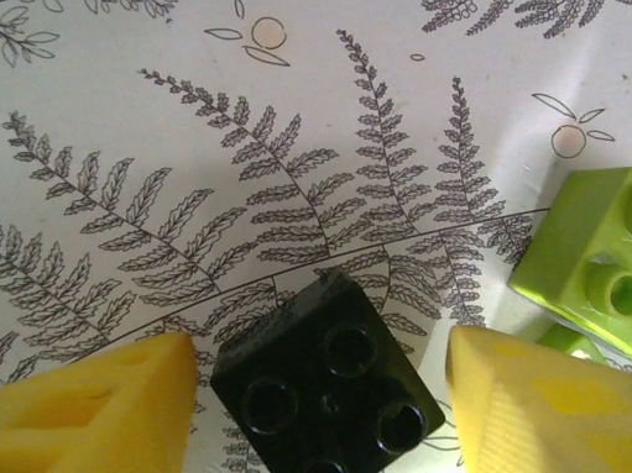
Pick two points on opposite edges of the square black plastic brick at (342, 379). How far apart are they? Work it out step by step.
Physical size ≈ 3.1 cm
Opposite edges: (250, 443), (397, 342)
Size in pixels = √((397 - 250)² + (443 - 342)²) = 178 px
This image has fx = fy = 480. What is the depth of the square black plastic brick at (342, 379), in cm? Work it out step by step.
Depth = focal length × physical size / size in pixels = 480 × 3.1 / 178 = 8.4 cm
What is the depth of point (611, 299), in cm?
9.2
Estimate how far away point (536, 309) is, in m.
0.11
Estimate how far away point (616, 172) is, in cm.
9.9
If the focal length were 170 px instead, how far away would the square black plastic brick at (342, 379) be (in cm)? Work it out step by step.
Depth = focal length × physical size / size in pixels = 170 × 3.1 / 178 = 3.0 cm
